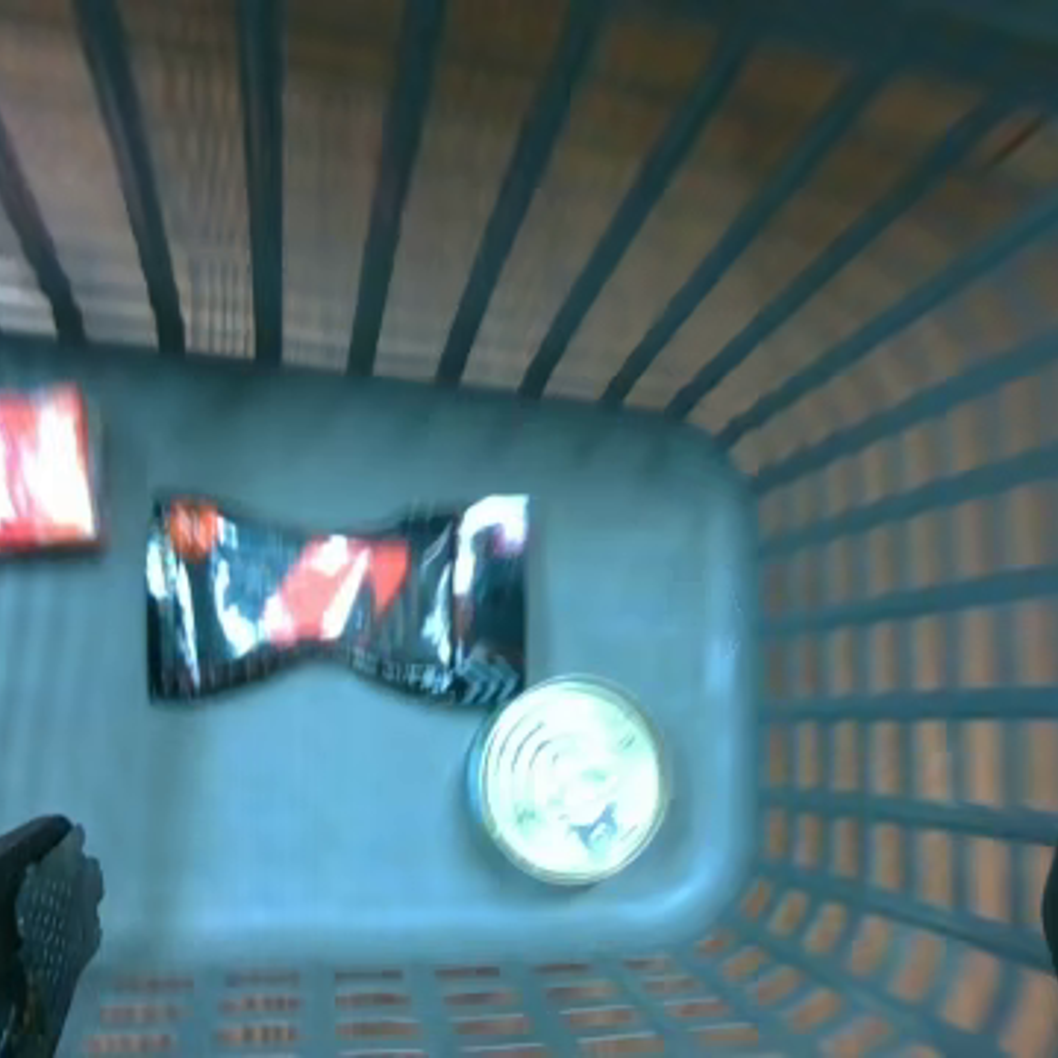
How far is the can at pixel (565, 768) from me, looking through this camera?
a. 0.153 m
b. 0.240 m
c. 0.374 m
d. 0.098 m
c

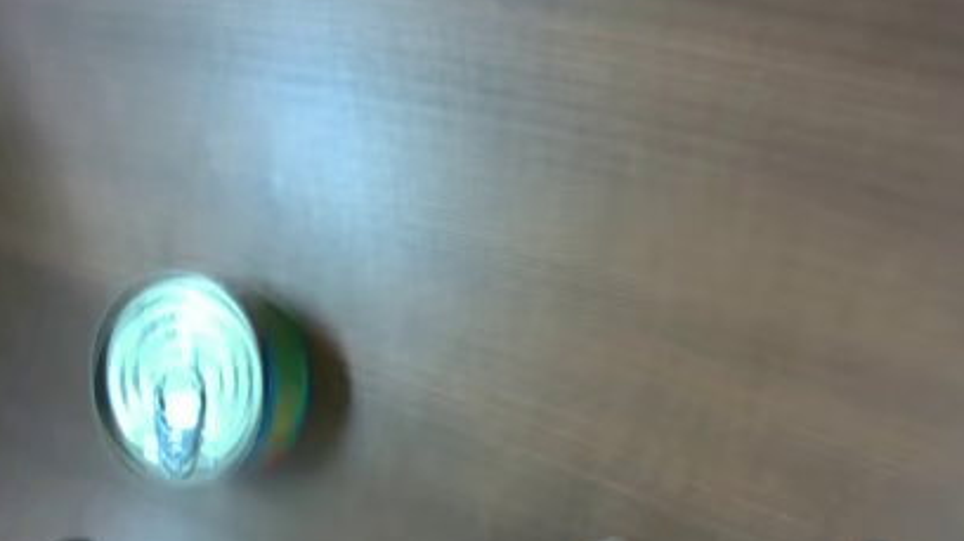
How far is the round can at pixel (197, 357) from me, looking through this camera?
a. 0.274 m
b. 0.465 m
a

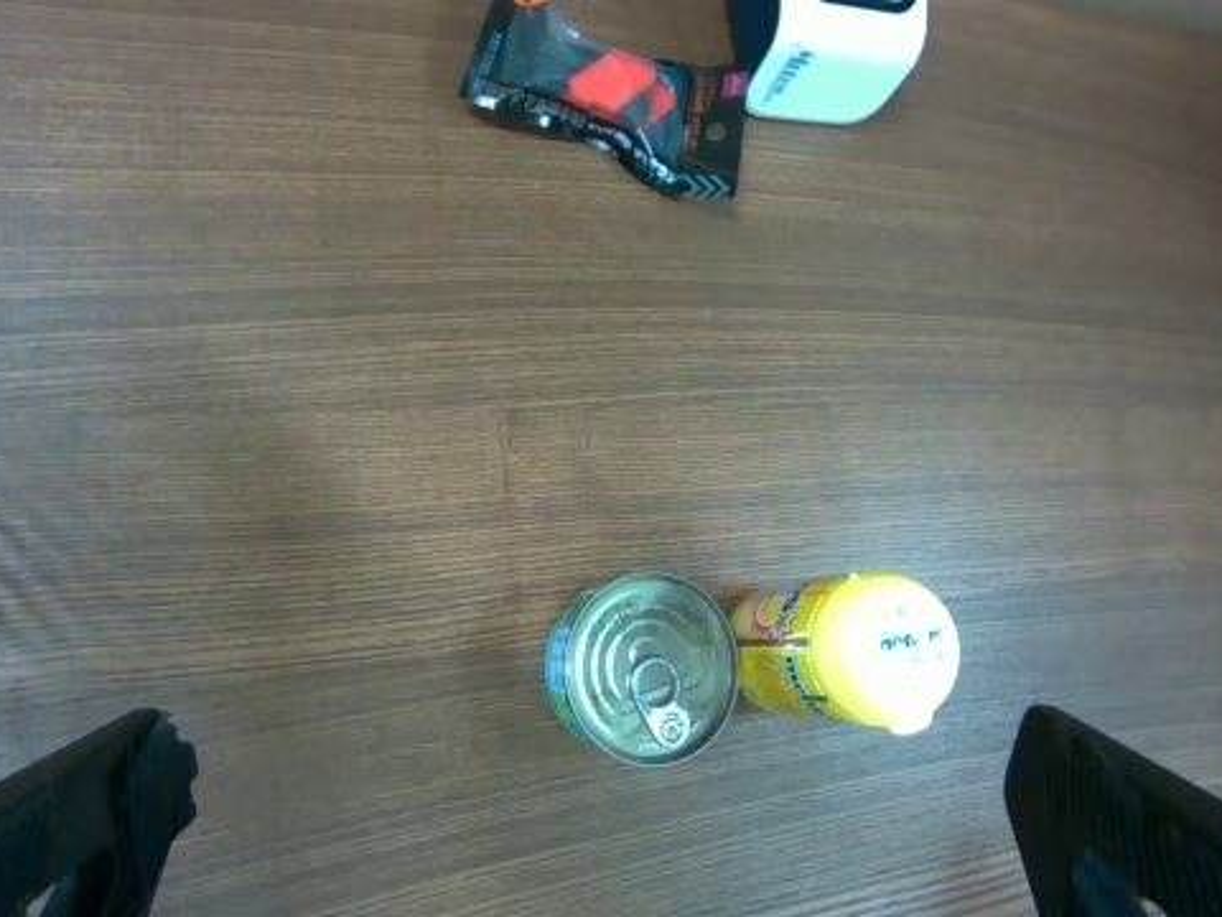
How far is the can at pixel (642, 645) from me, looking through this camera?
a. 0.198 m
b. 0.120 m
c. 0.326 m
c

